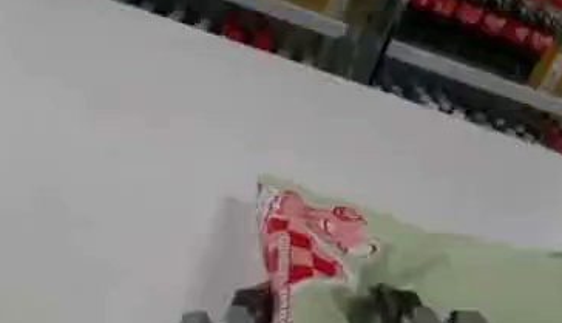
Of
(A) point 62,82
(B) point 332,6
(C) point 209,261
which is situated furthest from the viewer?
(B) point 332,6

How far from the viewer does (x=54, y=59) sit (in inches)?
14.71

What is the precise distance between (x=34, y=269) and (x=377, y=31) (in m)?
1.07

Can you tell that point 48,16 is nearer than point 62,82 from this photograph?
No

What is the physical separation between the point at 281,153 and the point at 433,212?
11.7 centimetres

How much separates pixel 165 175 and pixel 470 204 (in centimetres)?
24.3

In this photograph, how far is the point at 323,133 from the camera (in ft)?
1.38

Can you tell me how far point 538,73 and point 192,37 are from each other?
45.60 inches

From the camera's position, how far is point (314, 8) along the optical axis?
1253 millimetres

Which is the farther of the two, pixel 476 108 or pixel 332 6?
pixel 476 108

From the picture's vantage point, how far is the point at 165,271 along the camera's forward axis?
0.23 metres

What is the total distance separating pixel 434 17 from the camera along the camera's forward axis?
1.28 m

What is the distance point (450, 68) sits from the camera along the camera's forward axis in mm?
1309

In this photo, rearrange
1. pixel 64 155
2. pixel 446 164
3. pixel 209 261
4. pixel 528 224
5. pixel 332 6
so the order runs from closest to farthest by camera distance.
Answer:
pixel 209 261, pixel 64 155, pixel 528 224, pixel 446 164, pixel 332 6

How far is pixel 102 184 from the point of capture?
0.27 metres

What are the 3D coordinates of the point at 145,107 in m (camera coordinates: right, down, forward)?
(-0.093, -0.037, 0.356)

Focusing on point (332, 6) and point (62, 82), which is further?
point (332, 6)

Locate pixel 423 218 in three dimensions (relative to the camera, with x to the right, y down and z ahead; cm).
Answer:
(10.0, 4.0, 35.2)

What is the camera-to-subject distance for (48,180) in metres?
0.26

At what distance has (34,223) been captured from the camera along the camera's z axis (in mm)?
226

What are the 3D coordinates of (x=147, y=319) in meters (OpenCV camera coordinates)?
(-0.053, 0.063, 0.202)

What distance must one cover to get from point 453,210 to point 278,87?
196 mm

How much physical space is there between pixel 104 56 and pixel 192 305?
0.848 ft
